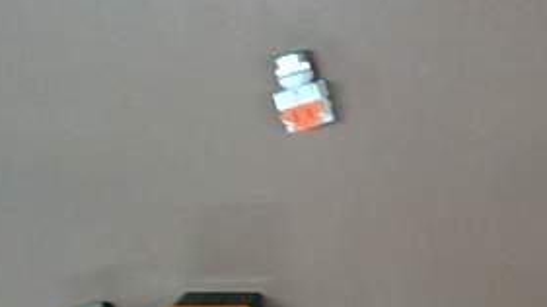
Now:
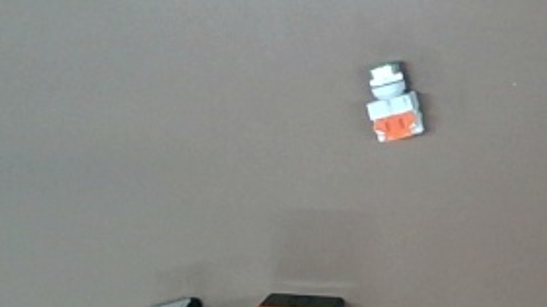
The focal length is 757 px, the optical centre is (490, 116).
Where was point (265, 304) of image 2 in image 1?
[180, 303]
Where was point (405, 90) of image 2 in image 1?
[313, 79]
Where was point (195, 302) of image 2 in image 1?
[107, 306]
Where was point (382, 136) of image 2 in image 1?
[291, 127]
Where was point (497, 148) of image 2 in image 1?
[409, 134]
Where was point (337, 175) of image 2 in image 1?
[248, 169]
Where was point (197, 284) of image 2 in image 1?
[107, 288]
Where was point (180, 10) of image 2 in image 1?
[73, 5]
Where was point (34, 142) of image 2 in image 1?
out of view
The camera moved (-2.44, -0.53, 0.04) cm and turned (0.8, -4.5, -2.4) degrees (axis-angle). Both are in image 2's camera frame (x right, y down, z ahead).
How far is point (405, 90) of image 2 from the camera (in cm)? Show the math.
Match in image 1: (313, 79)
Lens distortion: small
With the camera's turn undone = (313, 79) rotated by (-0.8, 4.5, 2.4) degrees = (376, 84)
Parallax in x = 376 - 405 = -29 px
Pixels from centre = 376 - 490 = -114 px
Depth = (focal length * move right - pixels from centre * move ahead) / parallax = (757 * (-2.44) - (-114) * 0.04) / (-29) = (-1847.08 - (-4.56)) / (-29) = -1842.52 / (-29) = 63.5 cm
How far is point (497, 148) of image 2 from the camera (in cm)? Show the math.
Match in image 1: (409, 134)
Lens distortion: small
With the camera's turn undone = (409, 134) rotated by (-0.8, 4.5, 2.4) degrees = (468, 142)
Parallax in x = 468 - 497 = -29 px
Pixels from centre = 468 - 490 = -22 px
Depth = (focal length * move right - pixels from centre * move ahead) / parallax = (757 * (-2.44) - (-22) * 0.04) / (-29) = (-1847.08 - (-0.88)) / (-29) = -1846.2 / (-29) = 63.7 cm
